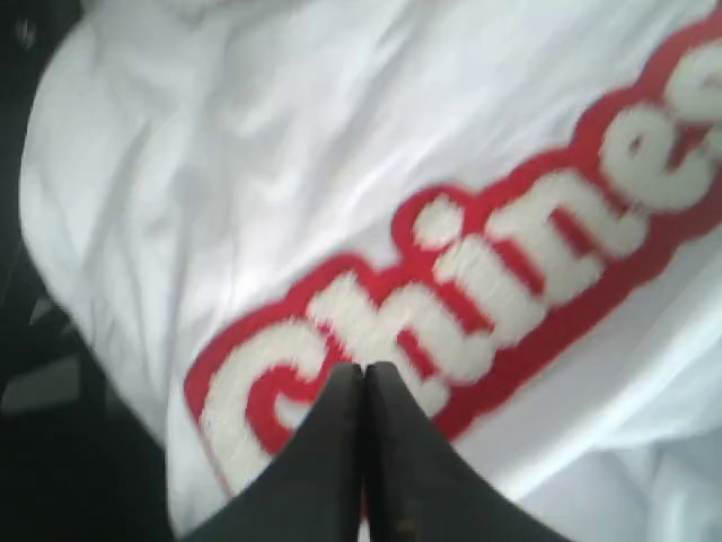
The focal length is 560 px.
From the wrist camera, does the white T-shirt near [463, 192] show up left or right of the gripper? Right
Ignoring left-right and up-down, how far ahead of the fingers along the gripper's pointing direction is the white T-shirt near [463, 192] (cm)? Approx. 12.2 cm
